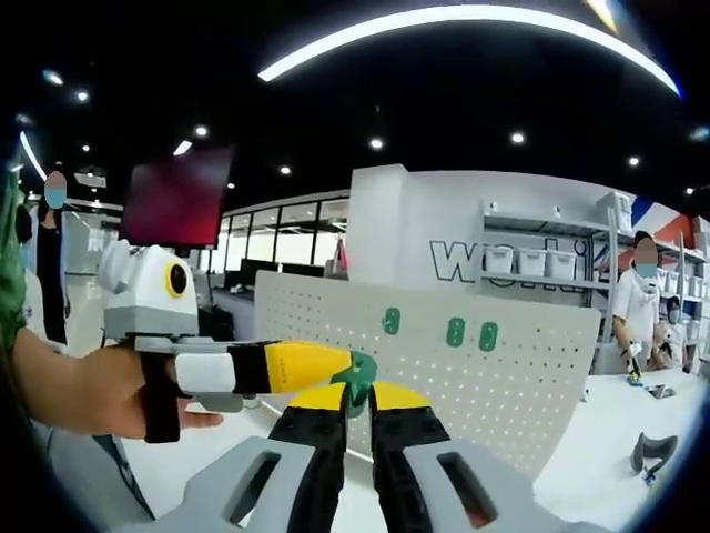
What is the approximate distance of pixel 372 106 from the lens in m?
2.307

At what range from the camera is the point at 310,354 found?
119 mm

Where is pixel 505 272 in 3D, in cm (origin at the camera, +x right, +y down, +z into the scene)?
(132.6, -2.2, 182.4)

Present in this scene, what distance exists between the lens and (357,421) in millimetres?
398

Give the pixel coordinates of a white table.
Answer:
[600, 432]

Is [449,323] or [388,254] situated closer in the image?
[449,323]

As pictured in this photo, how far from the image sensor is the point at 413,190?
2.845 m

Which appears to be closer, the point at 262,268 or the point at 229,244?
the point at 262,268

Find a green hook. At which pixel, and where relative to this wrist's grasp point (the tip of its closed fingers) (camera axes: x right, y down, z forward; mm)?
(358, 376), offset (-11, 4, 1)

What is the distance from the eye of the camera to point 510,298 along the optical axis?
221.5 cm

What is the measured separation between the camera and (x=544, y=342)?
0.251 meters

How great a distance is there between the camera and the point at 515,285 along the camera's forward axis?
2.197 meters

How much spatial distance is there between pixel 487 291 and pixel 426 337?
7.944ft

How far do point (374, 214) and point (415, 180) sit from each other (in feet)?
2.438

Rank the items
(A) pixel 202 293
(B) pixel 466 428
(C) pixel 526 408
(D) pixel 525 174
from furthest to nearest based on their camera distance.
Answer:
(A) pixel 202 293, (D) pixel 525 174, (B) pixel 466 428, (C) pixel 526 408

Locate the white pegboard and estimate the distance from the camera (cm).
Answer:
[523, 378], 26.2 cm

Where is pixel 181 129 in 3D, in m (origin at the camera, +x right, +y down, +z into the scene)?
(-2.727, -2.245, 2.296)

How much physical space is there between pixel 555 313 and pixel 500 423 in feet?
0.631

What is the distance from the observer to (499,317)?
0.291 metres

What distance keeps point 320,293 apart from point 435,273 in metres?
2.435
